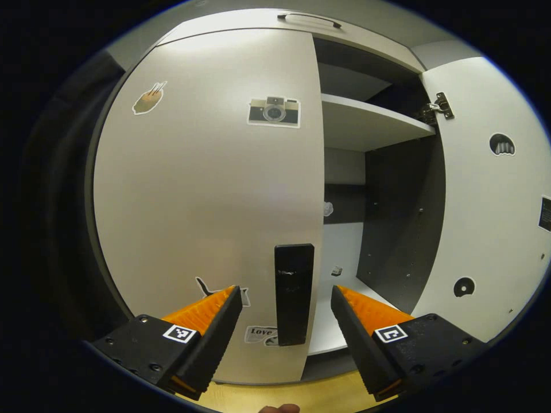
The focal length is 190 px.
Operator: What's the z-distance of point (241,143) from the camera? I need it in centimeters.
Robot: approx. 15 centimeters
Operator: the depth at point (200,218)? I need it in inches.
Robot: approx. 6 inches
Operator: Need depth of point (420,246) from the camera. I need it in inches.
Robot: approx. 10 inches
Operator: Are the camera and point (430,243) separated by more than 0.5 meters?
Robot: no
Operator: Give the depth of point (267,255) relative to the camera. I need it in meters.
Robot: approx. 0.16 meters
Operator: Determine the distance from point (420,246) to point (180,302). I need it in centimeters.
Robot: approx. 40 centimeters
